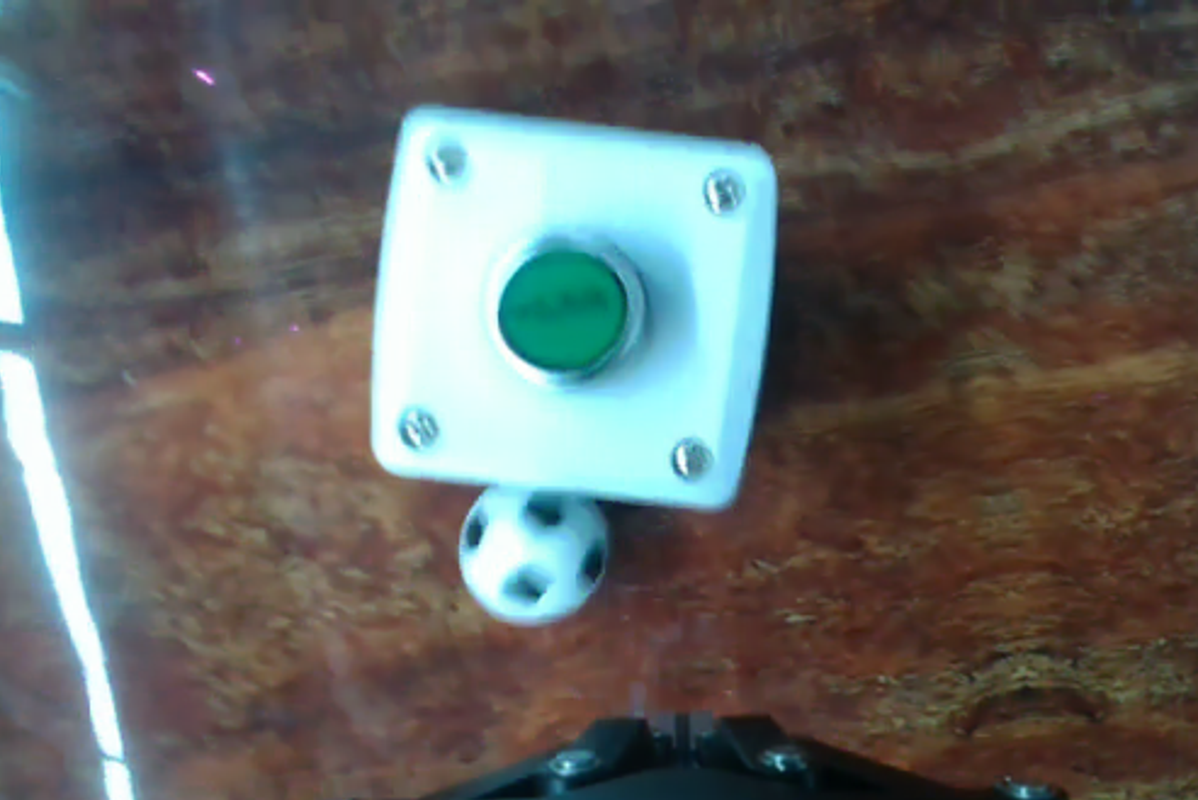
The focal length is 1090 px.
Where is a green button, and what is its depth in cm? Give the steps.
Position in the image: (564, 300)
Edges: (499, 312), (625, 312)
Size in pixels = 625 − 499 = 126 px
Real size ≈ 2.3 cm
Distance from the camera = focal length × real size ÷ size in pixels = 1090 × 2.3 ÷ 126 = 19.9 cm
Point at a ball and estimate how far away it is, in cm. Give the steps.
Position in the image: (533, 533)
Edges: (460, 555), (606, 555)
Size in pixels = 606 − 460 = 146 px
Real size ≈ 3.3 cm
Distance from the camera = focal length × real size ÷ size in pixels = 1090 × 3.3 ÷ 146 = 24.6 cm
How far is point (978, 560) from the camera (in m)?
0.284
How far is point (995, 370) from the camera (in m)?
0.281
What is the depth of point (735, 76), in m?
0.278
